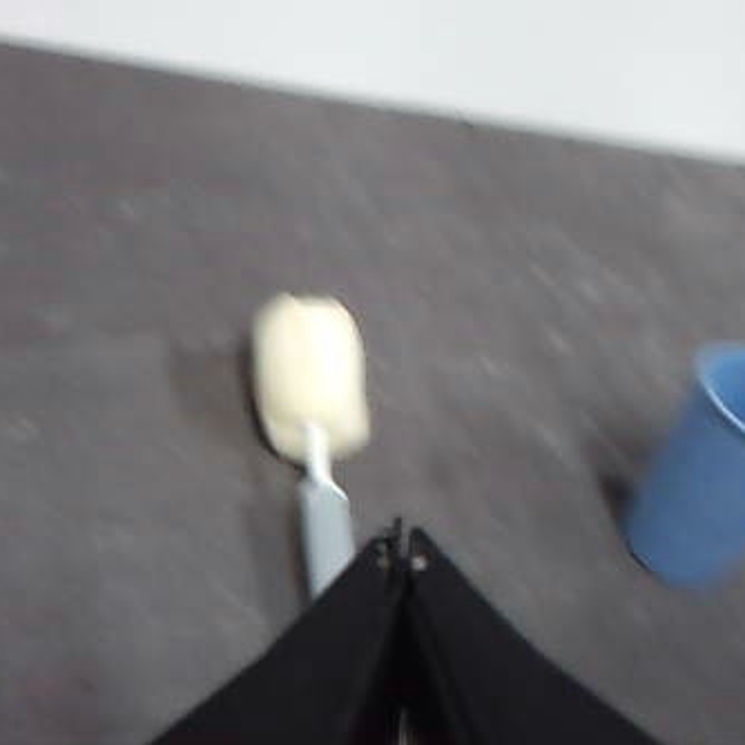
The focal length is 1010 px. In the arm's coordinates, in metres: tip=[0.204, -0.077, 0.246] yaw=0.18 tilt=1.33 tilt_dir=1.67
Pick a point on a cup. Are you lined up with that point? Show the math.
Cup: at (741, 467)
Going straight down, the gripper lands: below the picture
Gap right in the picture ≈ 0.211 m
Gap up in the picture ≈ 0.255 m
Picture right, in the arm's axes = (cos(yaw), sin(yaw)) = (cos(0.18), sin(0.18)) = (0.984, 0.179)
Picture up, in the arm's axes = (-sin(yaw), cos(yaw)) = (-0.179, 0.984)
Move = gap right × picture right + gap up × picture up = 0.211 × (0.984, 0.179) + 0.255 × (-0.179, 0.984) = (0.162, 0.289) m
Target = tip + move = (0.204, -0.077) + (0.162, 0.289) = (0.366, 0.212) m
Length of the move = √(0.162² + 0.289²) = 0.331 m
Lined up (within 0.02 m)? 0.331 ≥ 0.02, so no
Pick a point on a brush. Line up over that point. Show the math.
Brush: at (308, 404)
Going straight down, the gripper lands: below the picture
Gap right in the picture ≈ 0.020 m
Gap up in the picture ≈ 0.288 m
Picture right, in the arm's axes = (cos(yaw), sin(yaw)) = (cos(0.18), sin(0.18)) = (0.984, 0.179)
Picture up, in the arm's axes = (-sin(yaw), cos(yaw)) = (-0.179, 0.984)
Move = gap right × picture right + gap up × picture up = 0.020 × (0.984, 0.179) + 0.288 × (-0.179, 0.984) = (-0.032, 0.287) m
Target = tip + move = (0.204, -0.077) + (-0.032, 0.287) = (0.172, 0.210) m
Length of the move = √((-0.032)² + 0.287²) = 0.289 m
Lined up to begin with (within 0.02 m)? 0.289 ≥ 0.02, so no
